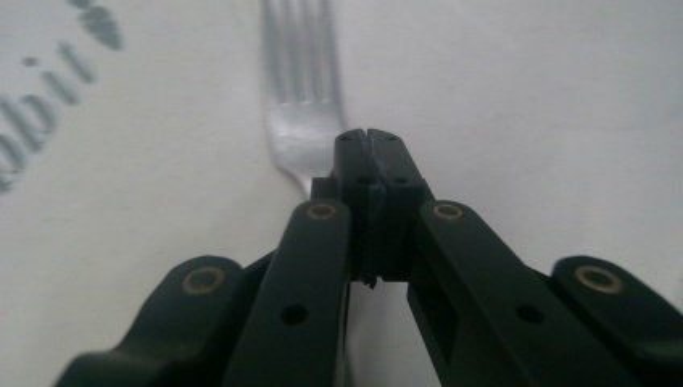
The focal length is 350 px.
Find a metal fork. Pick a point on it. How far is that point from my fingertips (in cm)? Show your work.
Where the fingertips would meet: at (357, 178), depth ≈ 10.8 cm
Metal fork: at (302, 100), depth ≈ 10.9 cm
Ahead = object depth − fingertip depth = 10.9 − 10.8 = 0.1 cm
Right of the fingertips ≈ -1.7 cm
Down from the fingertips ≈ -2.4 cm
Straight-line distance = √(ahead² + right² + down²) = √(0.1² + (-1.7)² + (-2.4)²) = 2.9 cm
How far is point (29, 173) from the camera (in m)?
0.098
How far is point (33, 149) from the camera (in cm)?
9.9
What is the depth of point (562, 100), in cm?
12.5
